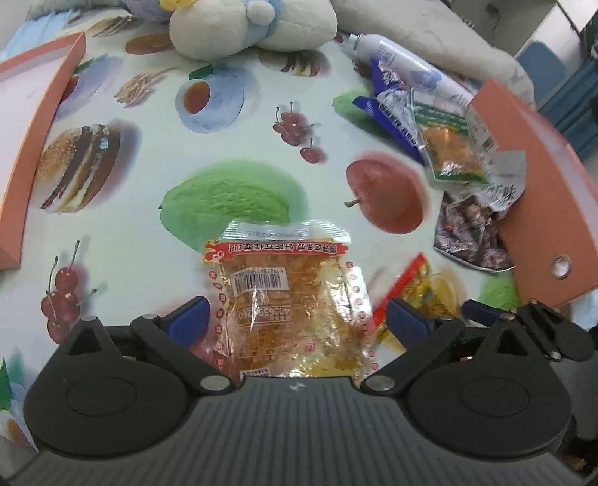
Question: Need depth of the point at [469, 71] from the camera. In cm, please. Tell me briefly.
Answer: The point at [469, 71] sits about 48.0 cm away.

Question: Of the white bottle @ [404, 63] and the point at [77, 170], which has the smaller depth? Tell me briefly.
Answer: The point at [77, 170] is in front.

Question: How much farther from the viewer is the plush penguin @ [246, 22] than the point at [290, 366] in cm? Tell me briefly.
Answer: 7.7 cm, approximately.

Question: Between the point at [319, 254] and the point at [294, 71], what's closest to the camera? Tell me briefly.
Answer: The point at [319, 254] is closer to the camera.

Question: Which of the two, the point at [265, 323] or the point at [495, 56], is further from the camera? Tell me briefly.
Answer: The point at [495, 56] is the farther one.

